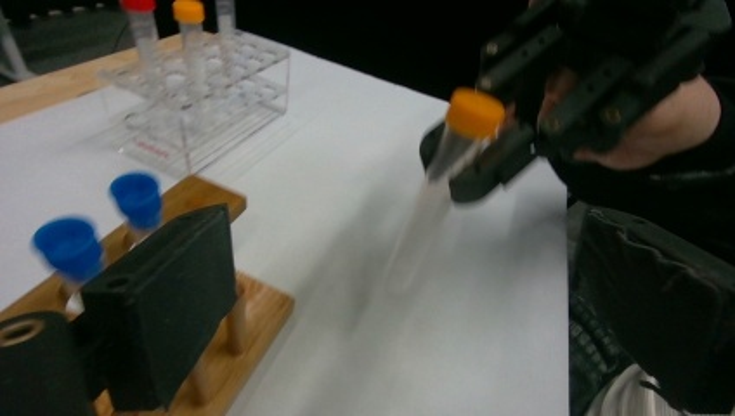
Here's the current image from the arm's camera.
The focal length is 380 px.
i need the depth for the spot at pixel x=326, y=247
Answer in inches. No need to be exact. Format: JSON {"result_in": 12}
How far does the camera sit from the spot at pixel x=21, y=309 in inches? No need to be exact. Format: JSON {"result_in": 5}
Guess how far the spot at pixel x=75, y=238 is from the lens. Answer in inches. No need to be exact. Format: JSON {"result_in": 5}
Farther one, the spot at pixel x=260, y=234 or the spot at pixel x=319, y=330? Format: JSON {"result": "spot at pixel x=260, y=234"}
